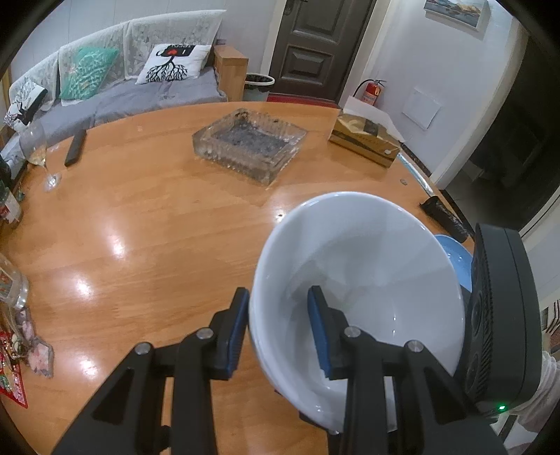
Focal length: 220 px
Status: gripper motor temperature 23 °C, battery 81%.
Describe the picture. Black gripper fingers are around a white bowl-like object above a shiny wooden table, with a sofa and a dark door in the background.
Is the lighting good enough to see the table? Yes, the scene is well lit, with some bright reflections on the tabletop.
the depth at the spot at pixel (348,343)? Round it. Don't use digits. seven centimetres
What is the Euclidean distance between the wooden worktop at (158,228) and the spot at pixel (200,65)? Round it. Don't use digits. one hundred twenty-six centimetres
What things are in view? A wooden table, a white rounded bowl-like object, black gripper fingers, a clear tray, a small cardboard box, a wine glass, a black remote-like object, a sofa with cushions, a door and a fire extinguisher.
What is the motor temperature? 23 °C
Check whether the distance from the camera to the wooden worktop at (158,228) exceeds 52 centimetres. no
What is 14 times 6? 84
